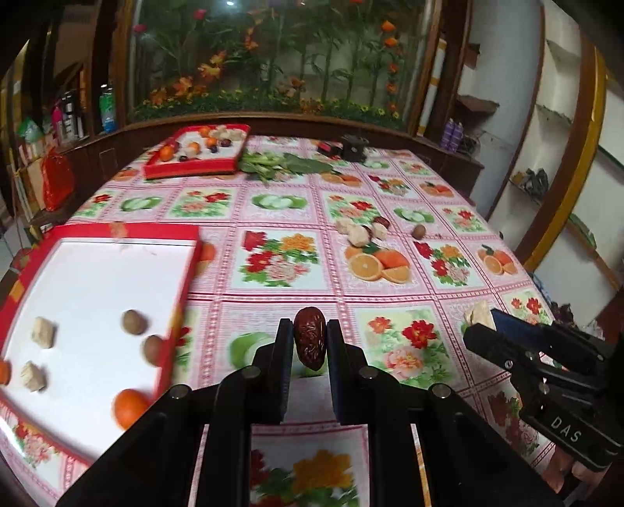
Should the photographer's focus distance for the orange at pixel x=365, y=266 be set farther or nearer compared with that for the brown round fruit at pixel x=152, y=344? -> Farther
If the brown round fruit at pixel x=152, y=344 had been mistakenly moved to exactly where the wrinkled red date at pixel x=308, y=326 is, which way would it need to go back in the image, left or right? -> Left
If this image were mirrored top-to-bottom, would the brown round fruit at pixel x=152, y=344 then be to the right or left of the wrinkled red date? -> Left
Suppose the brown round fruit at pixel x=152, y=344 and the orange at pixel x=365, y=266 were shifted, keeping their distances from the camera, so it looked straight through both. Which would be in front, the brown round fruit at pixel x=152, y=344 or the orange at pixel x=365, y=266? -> The brown round fruit
